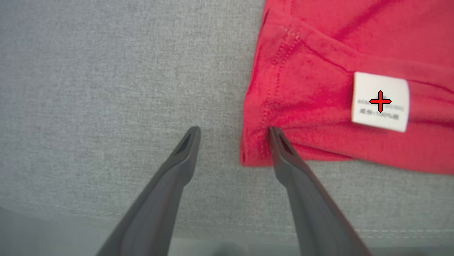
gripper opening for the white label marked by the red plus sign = 3.0 cm
